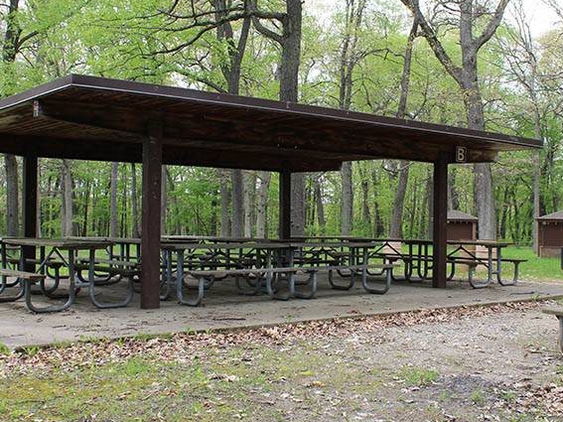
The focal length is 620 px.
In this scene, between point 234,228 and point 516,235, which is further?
point 516,235

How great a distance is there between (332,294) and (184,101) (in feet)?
12.8

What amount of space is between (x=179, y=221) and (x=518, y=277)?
1059 inches

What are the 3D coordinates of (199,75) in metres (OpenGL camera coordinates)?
(-2.36, 3.89, -17.96)

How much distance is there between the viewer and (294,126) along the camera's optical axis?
878cm

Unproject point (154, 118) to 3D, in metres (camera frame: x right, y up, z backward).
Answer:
(-1.50, 1.10, -7.44)

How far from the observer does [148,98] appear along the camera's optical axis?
258 inches

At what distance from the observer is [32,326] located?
20.4 feet

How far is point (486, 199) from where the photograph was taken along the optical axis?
15.5m

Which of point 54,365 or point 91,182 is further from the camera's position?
point 91,182

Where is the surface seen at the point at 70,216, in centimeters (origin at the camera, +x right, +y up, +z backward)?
(-887, -25, -2683)

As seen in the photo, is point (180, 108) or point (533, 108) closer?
point (180, 108)

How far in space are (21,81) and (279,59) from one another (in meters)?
8.90

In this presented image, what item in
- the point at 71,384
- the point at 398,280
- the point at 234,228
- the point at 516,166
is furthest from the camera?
the point at 516,166

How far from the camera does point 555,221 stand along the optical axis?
21976 millimetres

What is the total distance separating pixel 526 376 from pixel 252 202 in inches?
1168

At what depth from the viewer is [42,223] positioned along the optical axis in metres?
33.4

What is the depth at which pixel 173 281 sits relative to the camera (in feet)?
31.0

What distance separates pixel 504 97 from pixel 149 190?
76.7 ft

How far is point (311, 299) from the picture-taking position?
8.49 m

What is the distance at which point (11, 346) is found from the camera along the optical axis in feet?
17.1

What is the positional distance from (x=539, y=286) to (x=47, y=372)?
8574 millimetres

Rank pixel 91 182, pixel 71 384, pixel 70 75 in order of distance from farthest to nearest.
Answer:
pixel 91 182 > pixel 70 75 > pixel 71 384
